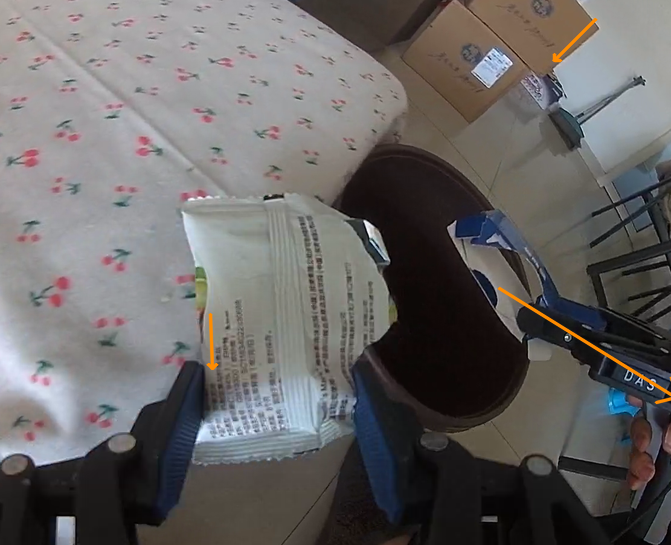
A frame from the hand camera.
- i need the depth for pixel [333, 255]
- Approximately 136 mm.
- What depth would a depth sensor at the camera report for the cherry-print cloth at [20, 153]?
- Approximately 127 mm.
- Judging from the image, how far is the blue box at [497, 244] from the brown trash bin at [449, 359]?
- Approximately 245 mm.
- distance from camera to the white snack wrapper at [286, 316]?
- Approximately 124 mm.
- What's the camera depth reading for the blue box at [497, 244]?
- Approximately 219 mm.
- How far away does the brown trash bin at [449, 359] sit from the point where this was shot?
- Approximately 429 mm.
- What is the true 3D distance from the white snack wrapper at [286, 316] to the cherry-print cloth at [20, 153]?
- Approximately 155 mm.
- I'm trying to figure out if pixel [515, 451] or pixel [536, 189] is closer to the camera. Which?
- Pixel [515, 451].
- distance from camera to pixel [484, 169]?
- Approximately 1057 mm.
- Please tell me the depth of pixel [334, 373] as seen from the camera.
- Approximately 125 mm.
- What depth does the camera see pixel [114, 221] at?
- Approximately 142 mm.
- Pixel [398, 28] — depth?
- Approximately 905 mm.
